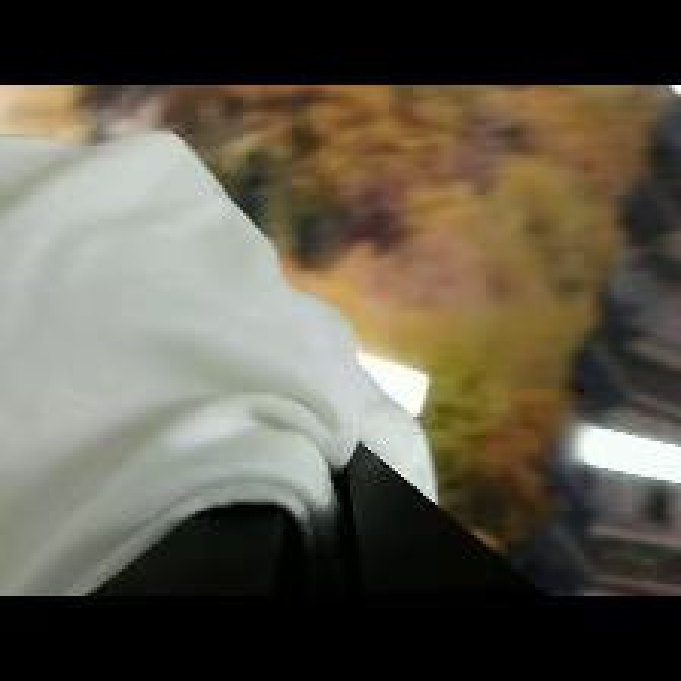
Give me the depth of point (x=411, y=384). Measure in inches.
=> 18.2 inches
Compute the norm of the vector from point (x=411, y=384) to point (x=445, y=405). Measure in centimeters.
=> 2.9 centimeters
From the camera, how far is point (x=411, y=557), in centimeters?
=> 11.6 centimeters
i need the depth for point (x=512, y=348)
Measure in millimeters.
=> 501 millimeters
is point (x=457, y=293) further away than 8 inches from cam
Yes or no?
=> yes
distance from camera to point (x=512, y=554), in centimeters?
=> 48.9 centimeters
